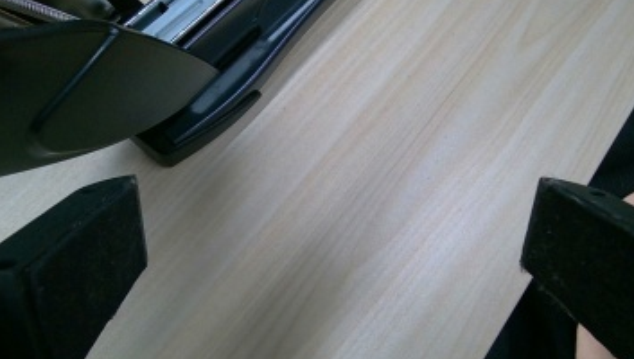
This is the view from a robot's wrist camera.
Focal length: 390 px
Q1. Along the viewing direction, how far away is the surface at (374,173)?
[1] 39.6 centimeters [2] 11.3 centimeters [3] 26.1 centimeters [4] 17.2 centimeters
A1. 4

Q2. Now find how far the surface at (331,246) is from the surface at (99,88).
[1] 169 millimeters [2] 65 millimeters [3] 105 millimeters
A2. 3

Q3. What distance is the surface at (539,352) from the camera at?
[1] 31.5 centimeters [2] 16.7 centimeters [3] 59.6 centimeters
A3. 2

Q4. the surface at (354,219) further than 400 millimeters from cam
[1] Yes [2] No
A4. 2

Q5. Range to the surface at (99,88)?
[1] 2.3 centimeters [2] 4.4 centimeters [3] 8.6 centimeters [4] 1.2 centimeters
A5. 3

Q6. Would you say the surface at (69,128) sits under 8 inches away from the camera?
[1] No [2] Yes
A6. 2

